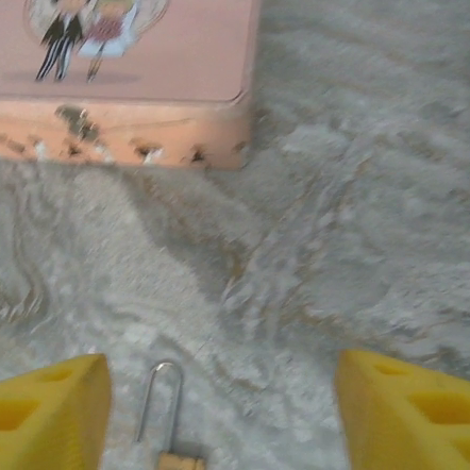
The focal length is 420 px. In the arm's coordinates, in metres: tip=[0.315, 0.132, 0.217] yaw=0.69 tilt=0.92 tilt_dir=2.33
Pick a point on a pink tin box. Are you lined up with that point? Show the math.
Pink tin box: pixel (110, 61)
Going straight down, the gripper lands at: (254, 407)
Error right in the image ≈ -0.086 m
Error up in the image ≈ 0.220 m
Image right, in the arm's axes = (cos(yaw), sin(yaw)) = (cos(0.69), sin(0.69)) = (0.771, 0.637)
Image up, in the arm's axes = (-sin(yaw), cos(yaw)) = (-0.637, 0.771)
Move = error right × image right + error up × image up = -0.086 × (0.771, 0.637) + 0.220 × (-0.637, 0.771) = (-0.206, 0.115) m
Goal = tip + move = (0.315, 0.132) + (-0.206, 0.115) = (0.109, 0.247) m
Length of the move = √((-0.206)² + 0.115²) = 0.236 m
Lined up (within 0.02 m)? 0.236 ≥ 0.02, so no
